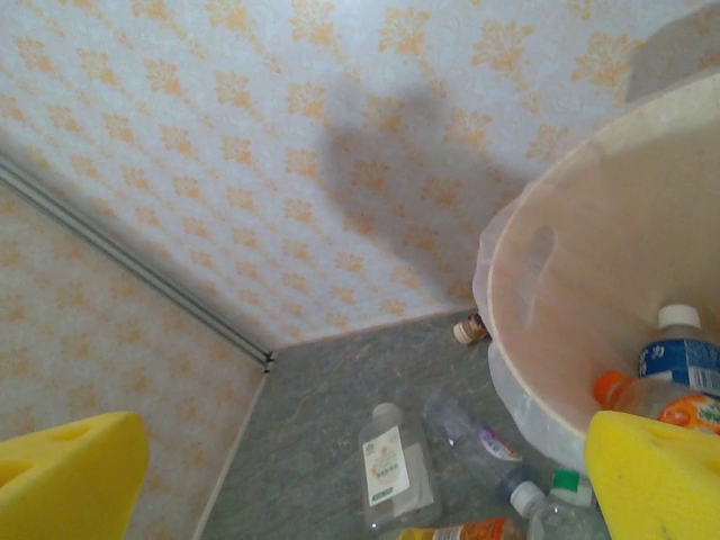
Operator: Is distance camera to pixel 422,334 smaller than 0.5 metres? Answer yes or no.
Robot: no
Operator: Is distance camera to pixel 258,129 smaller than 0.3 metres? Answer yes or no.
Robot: no
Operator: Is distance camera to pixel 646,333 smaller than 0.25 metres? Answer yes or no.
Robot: no
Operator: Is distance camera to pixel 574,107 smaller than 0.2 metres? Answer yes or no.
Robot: no
